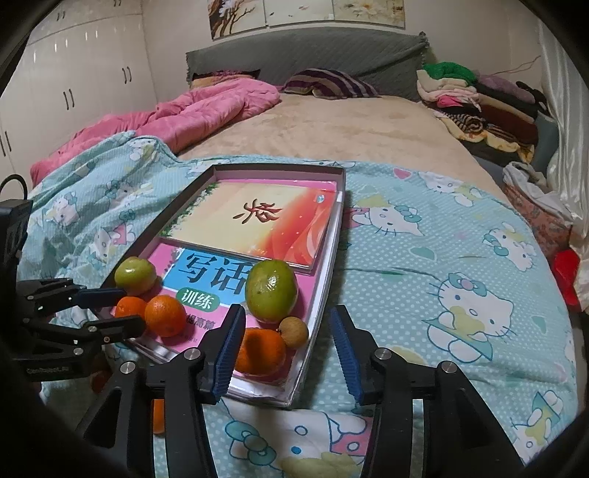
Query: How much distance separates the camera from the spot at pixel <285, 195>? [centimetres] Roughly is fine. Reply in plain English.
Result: The spot at pixel <285, 195> lies at roughly 30 centimetres from the camera.
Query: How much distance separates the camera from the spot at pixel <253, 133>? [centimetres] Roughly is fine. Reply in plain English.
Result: The spot at pixel <253, 133> lies at roughly 58 centimetres from the camera.
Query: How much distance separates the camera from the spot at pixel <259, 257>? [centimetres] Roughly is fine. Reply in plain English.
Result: The spot at pixel <259, 257> lies at roughly 22 centimetres from the camera.
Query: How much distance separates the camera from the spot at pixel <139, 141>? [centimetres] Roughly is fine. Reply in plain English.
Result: The spot at pixel <139, 141> lies at roughly 42 centimetres from the camera.
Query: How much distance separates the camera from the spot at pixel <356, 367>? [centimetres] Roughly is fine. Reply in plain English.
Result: The spot at pixel <356, 367> lies at roughly 7 centimetres from the camera.
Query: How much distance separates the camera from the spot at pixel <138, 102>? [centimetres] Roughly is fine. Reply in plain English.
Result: The spot at pixel <138, 102> lies at roughly 176 centimetres from the camera.
